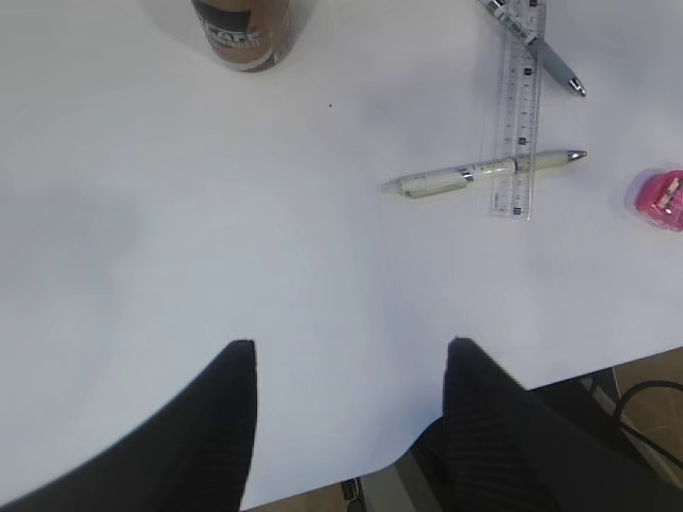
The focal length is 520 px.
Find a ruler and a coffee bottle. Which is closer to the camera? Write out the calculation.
Ruler: at (523, 16), depth ≈ 38.0 cm
Coffee bottle: at (248, 31), depth ≈ 30.5 cm
Comparison: 30.5 < 38.0
Closer: coffee bottle
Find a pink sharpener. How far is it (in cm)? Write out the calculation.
Location: (660, 197)
Opposite edges: (659, 174), (659, 227)
Span in the image = 227 - 174 = 53 px
Physical span ≈ 3.8 cm
Distance from the camera = focal length · physical span / span in the image = 520 · 3.8 / 53 = 37.3 cm
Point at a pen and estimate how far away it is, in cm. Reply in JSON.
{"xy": [560, 72], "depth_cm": 38.0}
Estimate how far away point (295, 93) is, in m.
0.373
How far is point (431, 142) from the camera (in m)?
0.378
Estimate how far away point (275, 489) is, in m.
0.359
